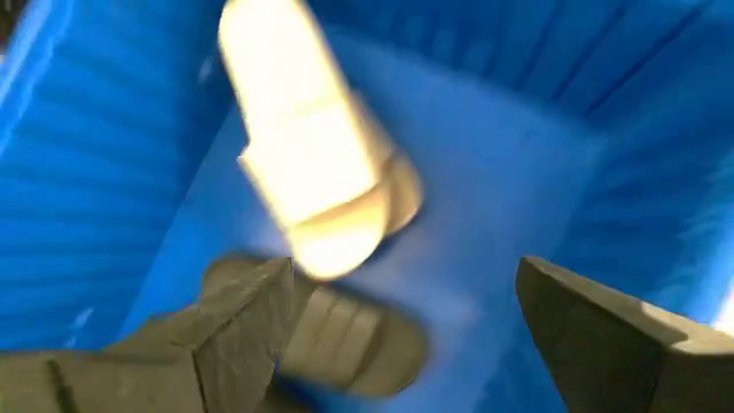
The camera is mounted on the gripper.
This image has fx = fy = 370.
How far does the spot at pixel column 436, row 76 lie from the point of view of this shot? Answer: It's 39.9 centimetres away.
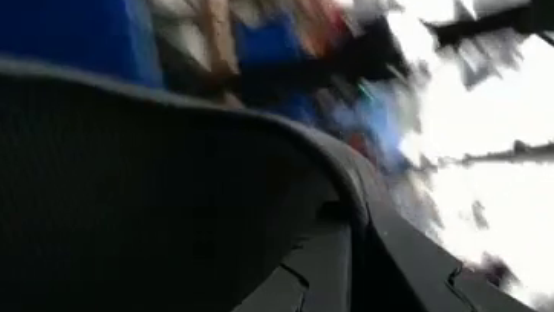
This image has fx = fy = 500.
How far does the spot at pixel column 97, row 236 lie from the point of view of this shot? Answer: It's 13.4 centimetres away.
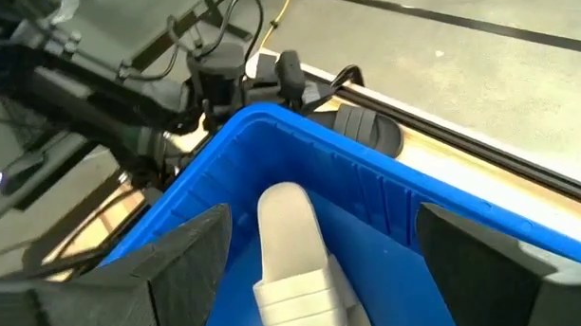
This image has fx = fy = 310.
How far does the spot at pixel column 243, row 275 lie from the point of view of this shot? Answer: It's 52.0 centimetres away.
